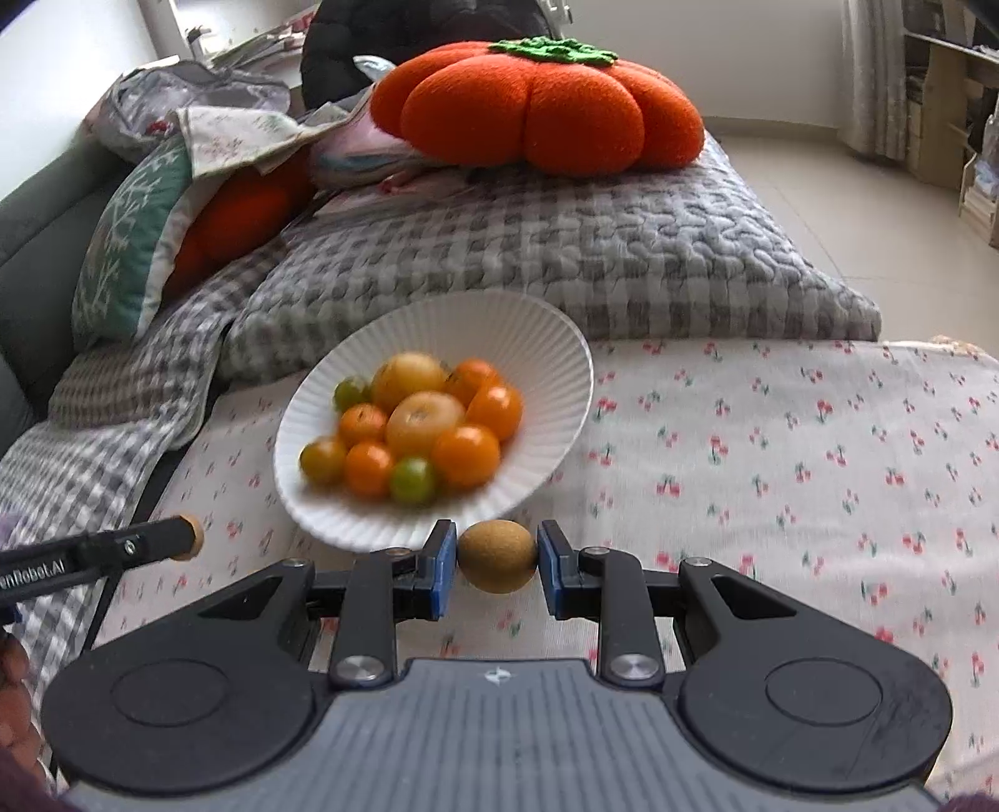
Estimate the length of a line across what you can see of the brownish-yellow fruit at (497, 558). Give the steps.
Real span ≈ 2.2 cm
Edge pixels: (497, 519), (497, 594)
Span in the image = 594 − 519 = 75 px
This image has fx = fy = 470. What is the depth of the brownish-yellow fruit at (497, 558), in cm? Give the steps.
Depth = focal length × real span ÷ span in the image = 470 × 2.2 ÷ 75 = 13.8 cm
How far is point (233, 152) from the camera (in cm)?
44.9
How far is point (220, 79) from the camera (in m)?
0.70
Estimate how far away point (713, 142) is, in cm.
54.3
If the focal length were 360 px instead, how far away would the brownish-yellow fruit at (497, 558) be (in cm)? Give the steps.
Depth = focal length × real span ÷ span in the image = 360 × 2.2 ÷ 75 = 10.6 cm
